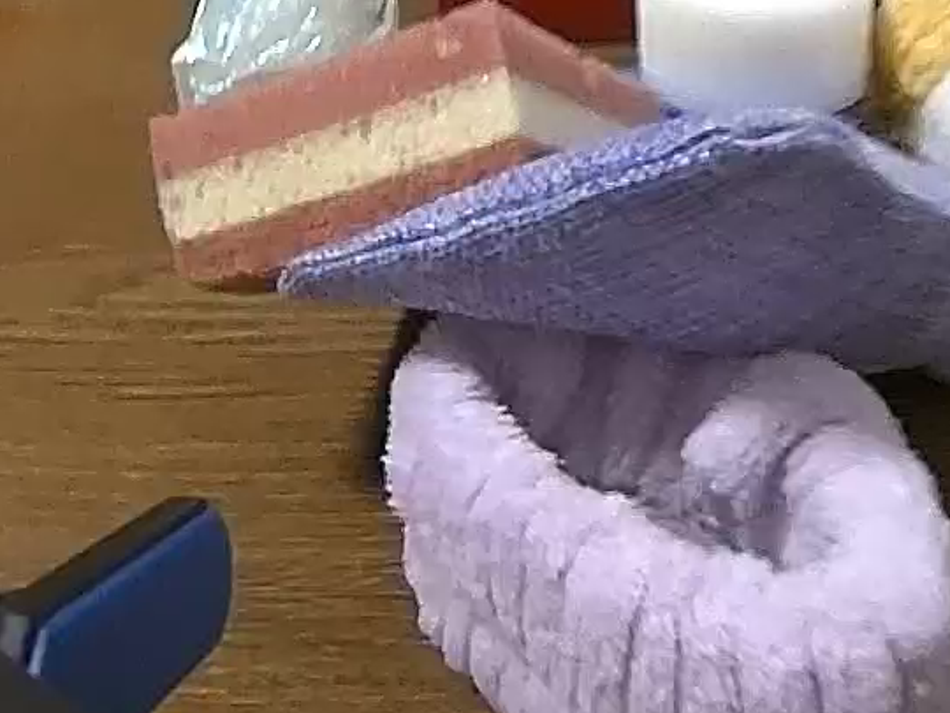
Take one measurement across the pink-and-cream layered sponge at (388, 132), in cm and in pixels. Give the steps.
Real size: about 8.3 cm
Edges: (162, 221), (592, 54)
Apparent size = sqrt((592 - 162)^2 + (221 - 54)^2) = 461 px
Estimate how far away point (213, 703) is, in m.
0.205
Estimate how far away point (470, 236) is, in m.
0.184
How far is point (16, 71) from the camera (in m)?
0.440
